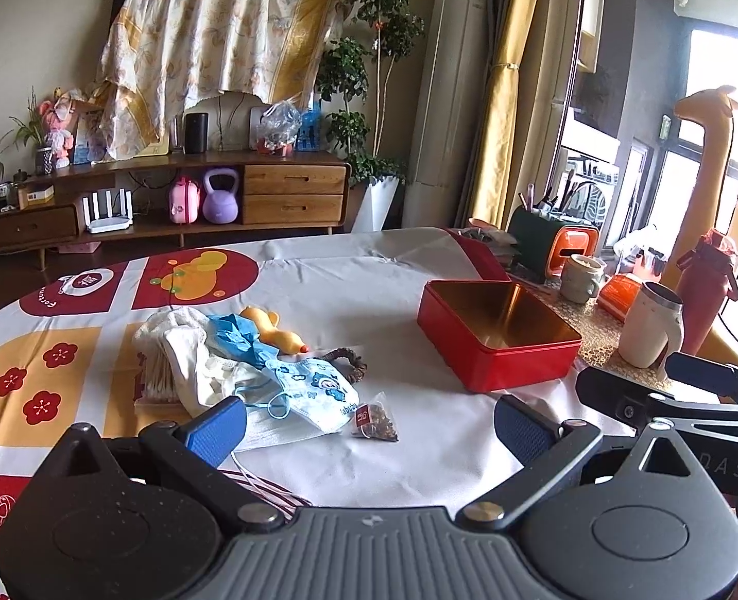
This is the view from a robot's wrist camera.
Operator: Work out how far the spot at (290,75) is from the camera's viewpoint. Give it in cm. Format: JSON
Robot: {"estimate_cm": 164.8}
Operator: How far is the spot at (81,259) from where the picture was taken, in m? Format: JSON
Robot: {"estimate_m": 1.512}
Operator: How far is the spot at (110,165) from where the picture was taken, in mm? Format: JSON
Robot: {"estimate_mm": 1410}
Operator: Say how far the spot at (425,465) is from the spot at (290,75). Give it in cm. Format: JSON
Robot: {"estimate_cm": 187.4}
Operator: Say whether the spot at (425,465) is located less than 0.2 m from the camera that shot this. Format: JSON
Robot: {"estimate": false}
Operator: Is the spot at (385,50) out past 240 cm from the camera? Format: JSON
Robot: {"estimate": false}
